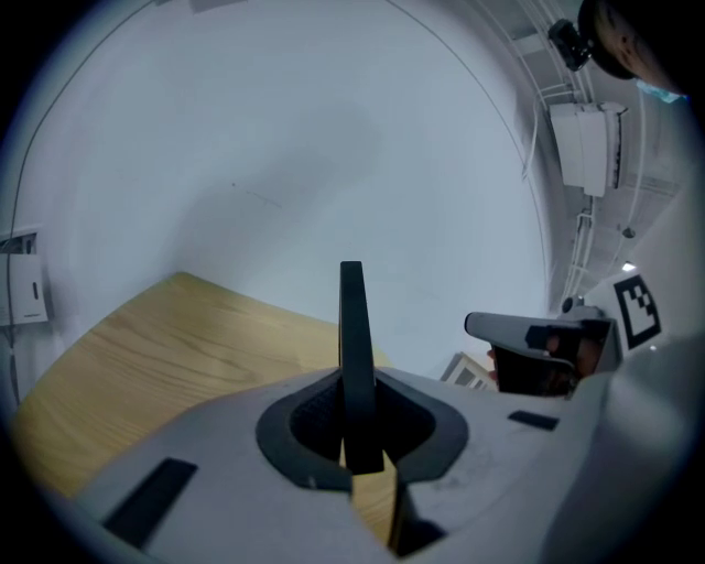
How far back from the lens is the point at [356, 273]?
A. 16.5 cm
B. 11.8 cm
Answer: B
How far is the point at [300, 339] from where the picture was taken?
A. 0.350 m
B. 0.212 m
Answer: A
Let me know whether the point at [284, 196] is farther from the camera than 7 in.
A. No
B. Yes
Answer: B
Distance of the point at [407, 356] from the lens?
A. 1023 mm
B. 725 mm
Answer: B
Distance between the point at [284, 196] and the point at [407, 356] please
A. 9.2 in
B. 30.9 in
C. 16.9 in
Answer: B
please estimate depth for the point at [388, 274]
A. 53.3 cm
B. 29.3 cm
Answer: A
